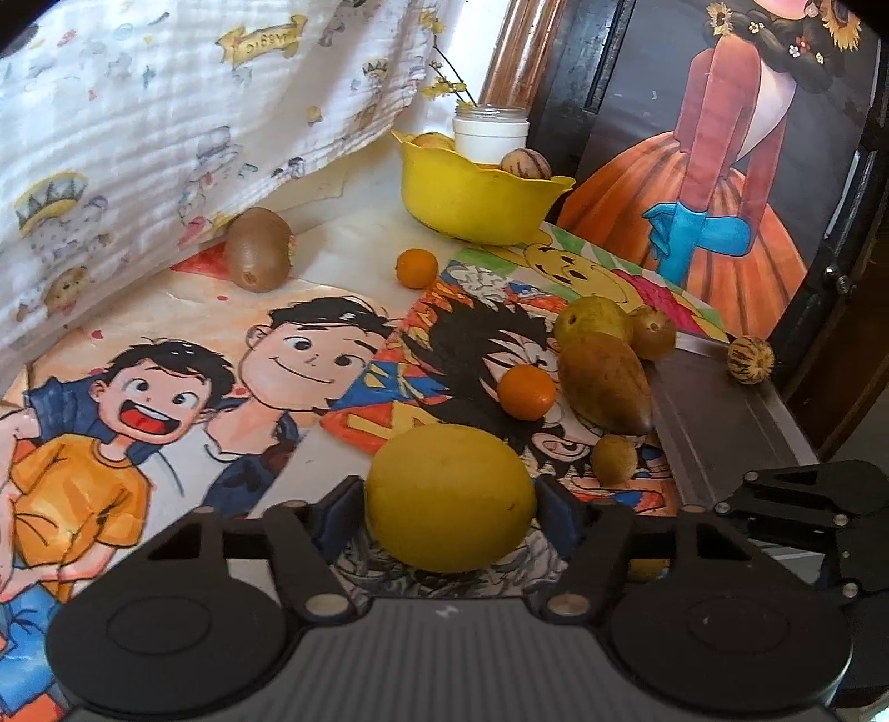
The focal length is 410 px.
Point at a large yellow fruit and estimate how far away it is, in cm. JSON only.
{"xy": [449, 495], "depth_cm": 11.7}
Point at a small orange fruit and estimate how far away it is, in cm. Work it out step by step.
Pixel: (526, 389)
Opposite edges: (506, 372), (546, 412)
Size in pixels = √((546 - 506)² + (412 - 372)²) = 57 px
Physical size ≈ 3.2 cm
Distance = focal length × physical size / size in pixels = 410 × 3.2 / 57 = 23.0 cm
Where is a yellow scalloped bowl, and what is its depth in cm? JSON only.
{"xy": [467, 201], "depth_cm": 38.5}
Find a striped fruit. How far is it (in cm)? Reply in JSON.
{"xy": [751, 357], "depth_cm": 32.1}
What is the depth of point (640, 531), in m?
0.087
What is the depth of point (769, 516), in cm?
13.5
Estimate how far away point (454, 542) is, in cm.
11.6
